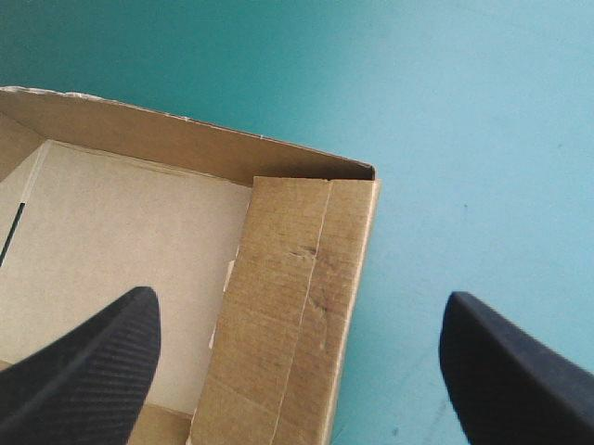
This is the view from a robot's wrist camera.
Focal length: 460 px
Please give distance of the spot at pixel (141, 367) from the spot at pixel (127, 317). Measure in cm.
1.7 centimeters.
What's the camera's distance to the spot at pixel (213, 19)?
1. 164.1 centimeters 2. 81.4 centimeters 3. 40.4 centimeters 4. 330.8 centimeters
3
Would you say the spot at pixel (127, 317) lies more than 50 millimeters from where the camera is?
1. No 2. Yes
2
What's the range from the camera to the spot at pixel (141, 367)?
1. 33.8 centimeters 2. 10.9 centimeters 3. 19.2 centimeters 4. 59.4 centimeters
2
